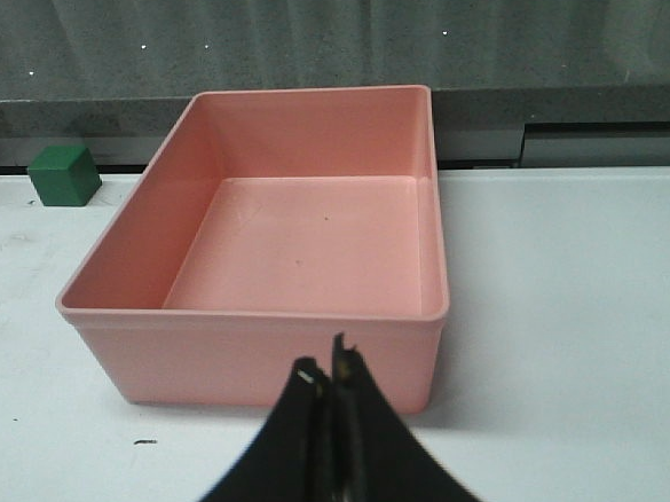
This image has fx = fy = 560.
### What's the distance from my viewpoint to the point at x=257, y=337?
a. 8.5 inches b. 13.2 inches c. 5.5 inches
b. 13.2 inches

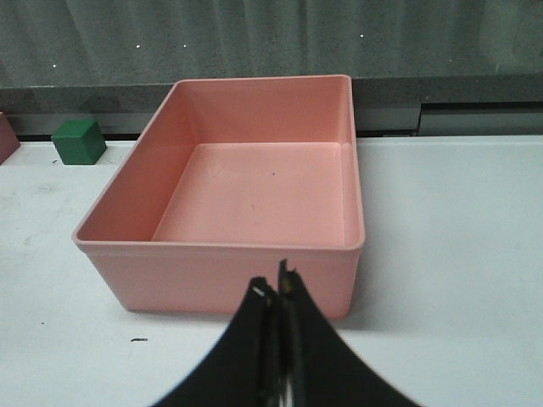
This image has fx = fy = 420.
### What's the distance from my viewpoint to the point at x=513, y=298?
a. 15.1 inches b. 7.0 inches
a. 15.1 inches

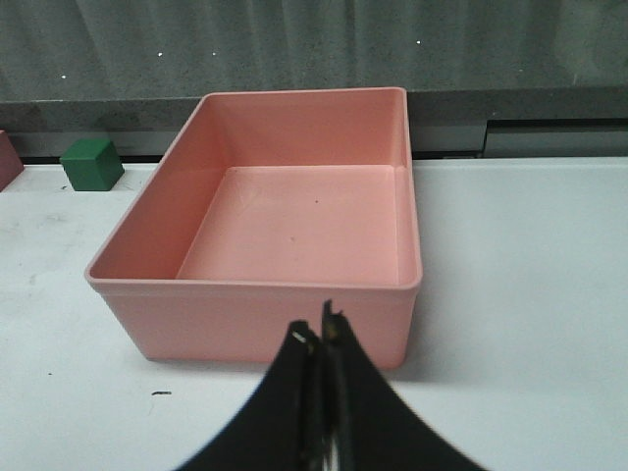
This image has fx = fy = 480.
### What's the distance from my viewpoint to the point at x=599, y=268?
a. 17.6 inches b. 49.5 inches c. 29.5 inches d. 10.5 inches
a. 17.6 inches

